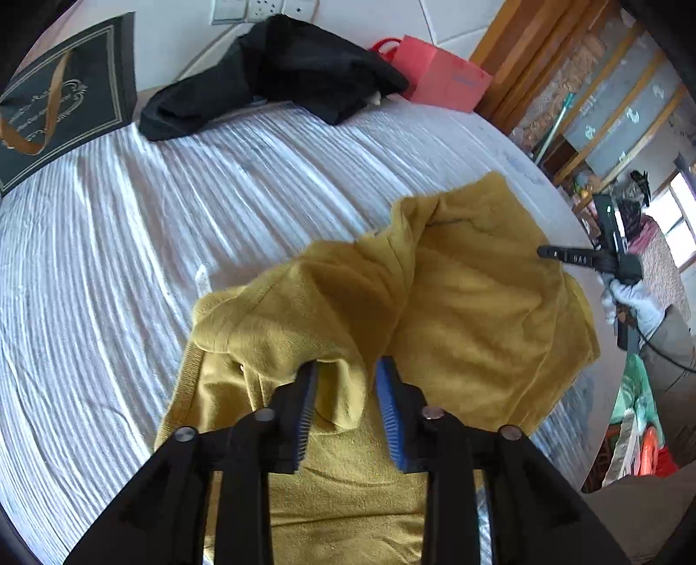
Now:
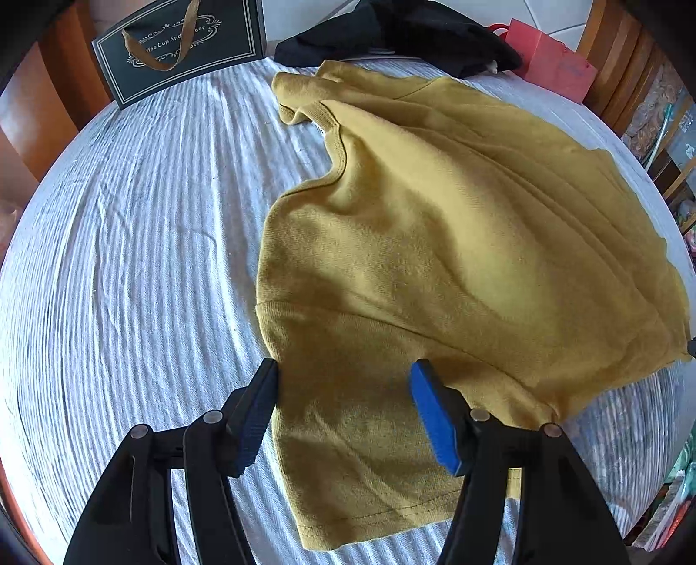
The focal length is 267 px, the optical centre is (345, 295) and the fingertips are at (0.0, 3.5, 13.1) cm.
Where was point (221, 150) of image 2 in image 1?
[95, 295]
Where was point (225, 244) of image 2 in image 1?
[135, 424]
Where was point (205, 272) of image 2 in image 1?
[129, 449]
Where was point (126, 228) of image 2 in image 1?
[42, 395]
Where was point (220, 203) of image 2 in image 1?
[114, 375]
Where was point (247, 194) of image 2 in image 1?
[133, 361]
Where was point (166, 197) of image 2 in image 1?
[63, 361]
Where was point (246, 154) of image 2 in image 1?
[119, 302]
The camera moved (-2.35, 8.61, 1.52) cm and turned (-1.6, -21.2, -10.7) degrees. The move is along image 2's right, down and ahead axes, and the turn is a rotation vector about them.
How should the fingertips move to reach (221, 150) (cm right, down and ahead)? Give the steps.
In image 1: (95, 295)
Lens distortion: too large to triangulate
Depth: about 18.1 cm
Right of the camera: about -10.3 cm
Down from the camera: about -12.1 cm
From the fingertips = (right, down, depth) - fingertips = (-10.3, -12.1, 18.1) - (0.0, 3.5, 13.1) = (-10.3, -15.6, 5.0) cm
Between the fingers? no
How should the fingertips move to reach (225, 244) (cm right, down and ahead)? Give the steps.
In image 1: (135, 424)
Lens distortion: too large to triangulate
Depth: about 14.6 cm
Right of the camera: about -7.2 cm
Down from the camera: about -3.1 cm
From the fingertips = (right, down, depth) - fingertips = (-7.2, -3.1, 14.6) - (0.0, 3.5, 13.1) = (-7.2, -6.6, 1.5) cm
Between the fingers? no
